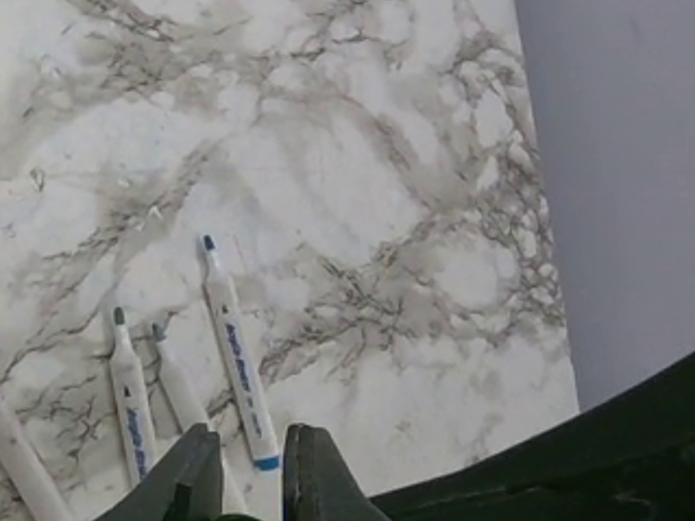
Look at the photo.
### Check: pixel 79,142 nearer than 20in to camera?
Yes.

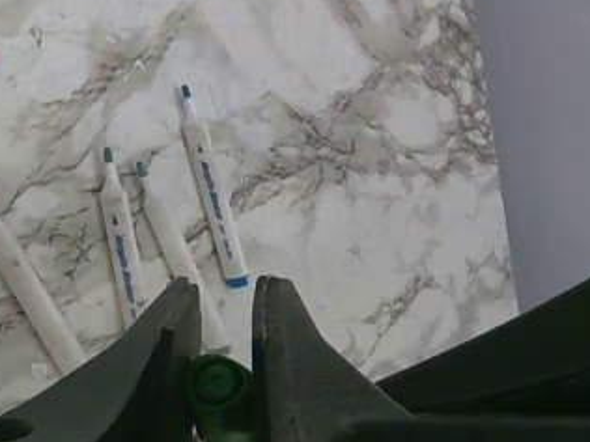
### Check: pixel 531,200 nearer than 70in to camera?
Yes.

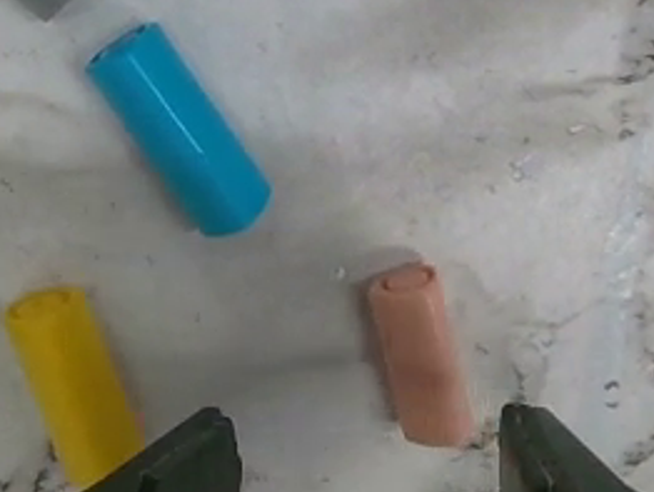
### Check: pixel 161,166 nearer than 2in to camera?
No.

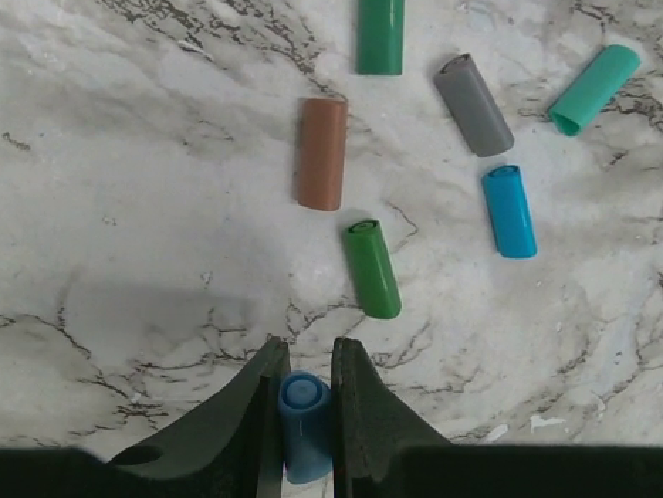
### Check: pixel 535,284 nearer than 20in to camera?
Yes.

